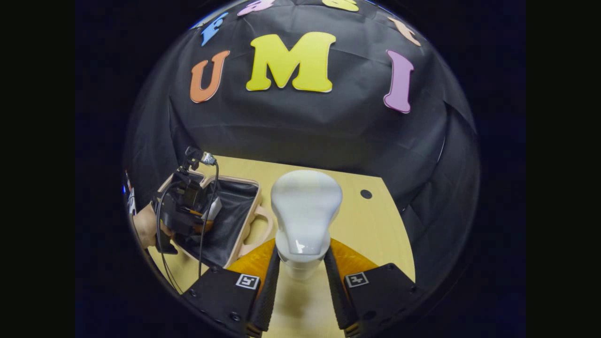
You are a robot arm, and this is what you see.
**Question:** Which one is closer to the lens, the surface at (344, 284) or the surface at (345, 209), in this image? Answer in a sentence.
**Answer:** When the surface at (344, 284) and the surface at (345, 209) are compared by distance to the camera, the closer is the surface at (344, 284).

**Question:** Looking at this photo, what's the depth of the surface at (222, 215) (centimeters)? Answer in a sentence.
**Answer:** By my estimate, the surface at (222, 215) is 41.1 cm from the camera.

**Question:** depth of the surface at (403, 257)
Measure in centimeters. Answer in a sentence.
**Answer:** The surface at (403, 257) has a depth from the camera of 34.1 cm.

